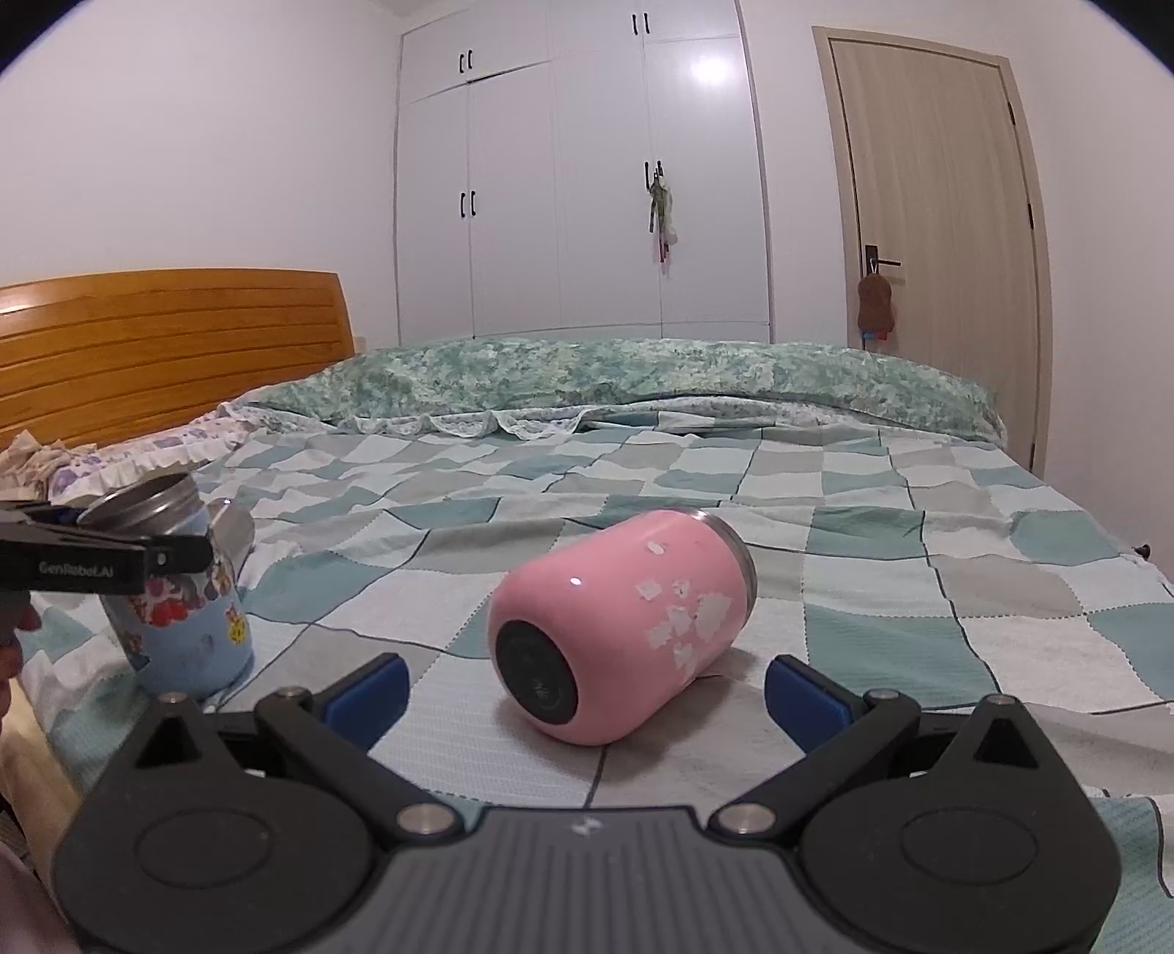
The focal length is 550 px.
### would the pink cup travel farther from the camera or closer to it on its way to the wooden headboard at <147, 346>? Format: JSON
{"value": "farther"}

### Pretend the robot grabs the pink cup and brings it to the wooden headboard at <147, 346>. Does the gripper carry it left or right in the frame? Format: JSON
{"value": "left"}

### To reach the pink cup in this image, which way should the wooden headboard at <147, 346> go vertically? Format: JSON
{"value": "down"}

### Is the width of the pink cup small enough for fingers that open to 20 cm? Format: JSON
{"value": true}

